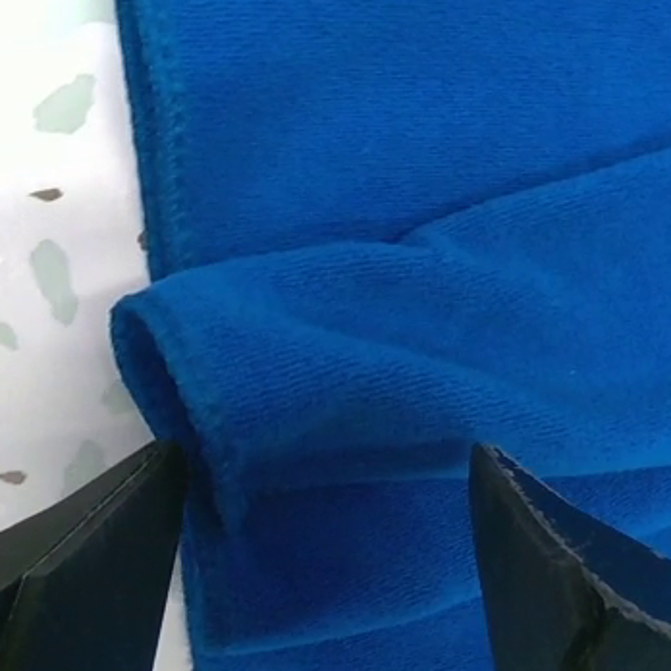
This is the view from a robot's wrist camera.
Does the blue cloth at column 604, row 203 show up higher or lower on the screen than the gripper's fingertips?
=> higher
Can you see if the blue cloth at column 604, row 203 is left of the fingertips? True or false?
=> false
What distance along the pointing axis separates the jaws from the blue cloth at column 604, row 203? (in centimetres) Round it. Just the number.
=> 6
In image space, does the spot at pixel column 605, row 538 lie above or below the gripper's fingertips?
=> below
